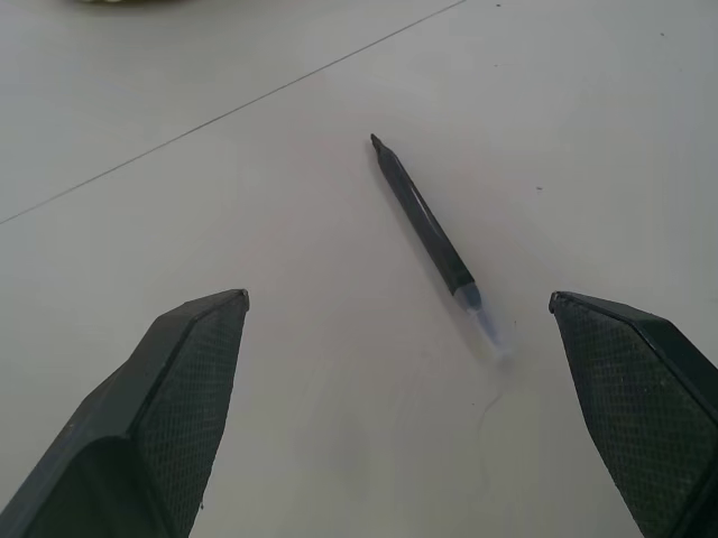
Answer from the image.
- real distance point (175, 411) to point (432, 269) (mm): 144
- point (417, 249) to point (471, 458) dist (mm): 94
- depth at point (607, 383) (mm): 81
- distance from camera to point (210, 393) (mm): 78
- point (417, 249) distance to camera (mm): 202
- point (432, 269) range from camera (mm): 195
